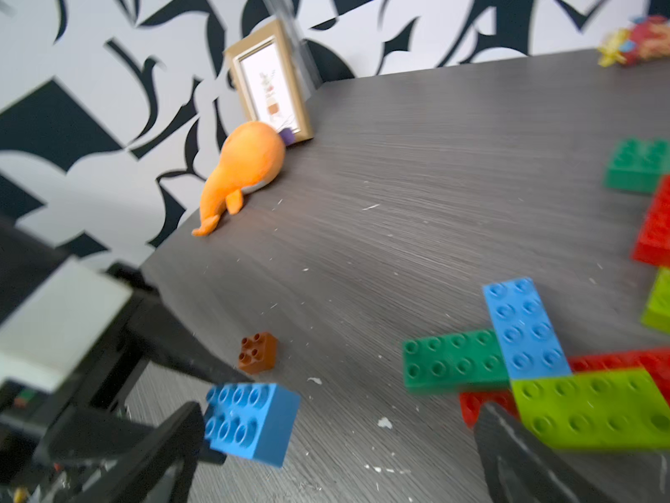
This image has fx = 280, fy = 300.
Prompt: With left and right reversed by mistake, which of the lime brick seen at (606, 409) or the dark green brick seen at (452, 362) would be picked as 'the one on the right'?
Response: the dark green brick

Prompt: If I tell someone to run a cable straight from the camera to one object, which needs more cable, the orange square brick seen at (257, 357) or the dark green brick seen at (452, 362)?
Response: the orange square brick

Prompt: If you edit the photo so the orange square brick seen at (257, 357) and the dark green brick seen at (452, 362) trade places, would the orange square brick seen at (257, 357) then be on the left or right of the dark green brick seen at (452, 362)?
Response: right

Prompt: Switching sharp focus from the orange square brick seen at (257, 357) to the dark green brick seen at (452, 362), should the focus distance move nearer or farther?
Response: nearer

